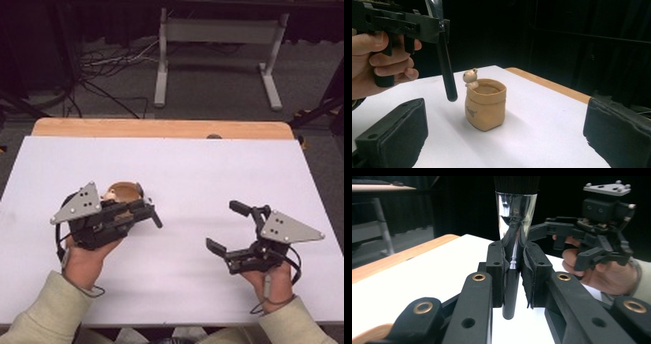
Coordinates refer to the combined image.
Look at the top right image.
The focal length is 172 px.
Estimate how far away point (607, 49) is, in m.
1.626
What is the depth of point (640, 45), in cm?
91.2
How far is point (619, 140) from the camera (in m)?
0.073
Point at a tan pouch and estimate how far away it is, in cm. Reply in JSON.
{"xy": [485, 104], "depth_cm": 29.6}
